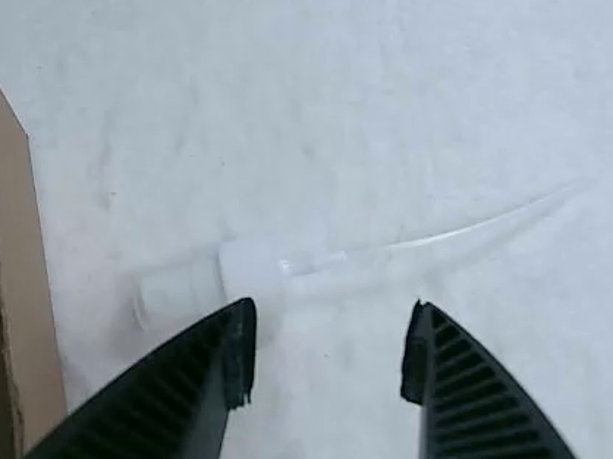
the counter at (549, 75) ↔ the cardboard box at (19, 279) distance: 20cm
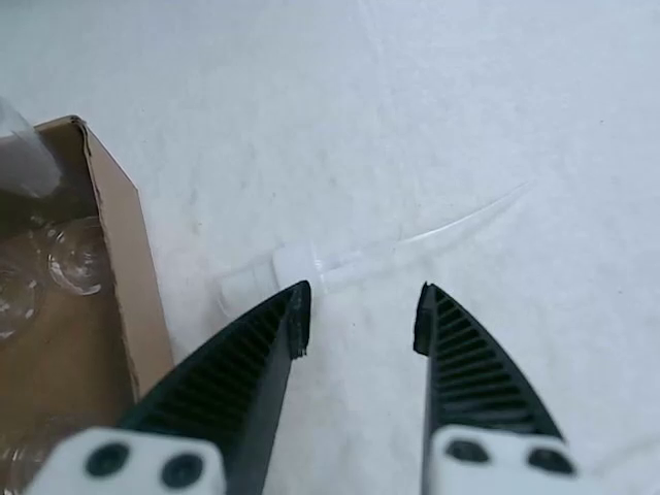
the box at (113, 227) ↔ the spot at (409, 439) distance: 13cm
